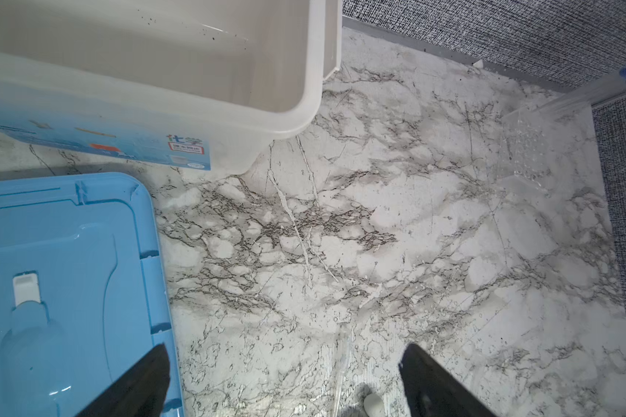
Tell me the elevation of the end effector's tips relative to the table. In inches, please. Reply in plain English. The drop is 8.4 inches.
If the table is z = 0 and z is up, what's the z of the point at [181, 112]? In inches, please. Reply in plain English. Its height is 6.8 inches.
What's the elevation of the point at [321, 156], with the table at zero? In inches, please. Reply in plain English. Its height is 0.0 inches.
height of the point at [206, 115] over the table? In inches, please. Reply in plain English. It's 6.8 inches up.
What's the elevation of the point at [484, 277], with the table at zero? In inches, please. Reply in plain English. Its height is 0.0 inches.
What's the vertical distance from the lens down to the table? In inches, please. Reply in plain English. The camera is at 12.2 inches.
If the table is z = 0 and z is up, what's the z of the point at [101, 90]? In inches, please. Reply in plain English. Its height is 6.8 inches.
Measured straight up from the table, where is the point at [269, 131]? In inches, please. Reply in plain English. Its height is 6.8 inches.
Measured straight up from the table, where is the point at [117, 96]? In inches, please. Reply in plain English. Its height is 6.8 inches.
